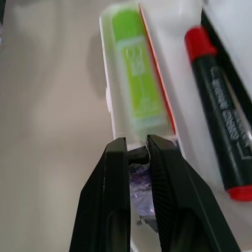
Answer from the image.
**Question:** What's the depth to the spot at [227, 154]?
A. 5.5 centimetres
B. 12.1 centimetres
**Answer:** B

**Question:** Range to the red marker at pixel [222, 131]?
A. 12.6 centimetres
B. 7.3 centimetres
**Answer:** A

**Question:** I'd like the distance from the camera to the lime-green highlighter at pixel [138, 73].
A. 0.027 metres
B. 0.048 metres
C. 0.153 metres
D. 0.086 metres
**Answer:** C

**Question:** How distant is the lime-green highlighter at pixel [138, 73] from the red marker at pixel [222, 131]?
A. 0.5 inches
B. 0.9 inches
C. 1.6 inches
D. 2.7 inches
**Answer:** D

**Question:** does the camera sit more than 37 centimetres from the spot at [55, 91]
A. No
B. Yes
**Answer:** A

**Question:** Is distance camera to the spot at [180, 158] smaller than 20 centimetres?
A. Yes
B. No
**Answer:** A

